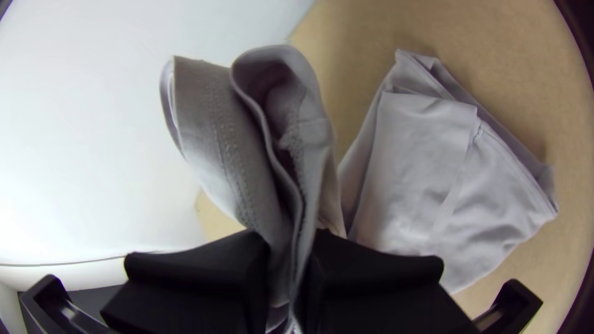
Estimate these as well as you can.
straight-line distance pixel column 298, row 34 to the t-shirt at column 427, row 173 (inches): 9.8
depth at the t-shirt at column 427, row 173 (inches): 6.4
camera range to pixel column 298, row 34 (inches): 10.4
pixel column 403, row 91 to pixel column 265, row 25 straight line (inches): 8.5
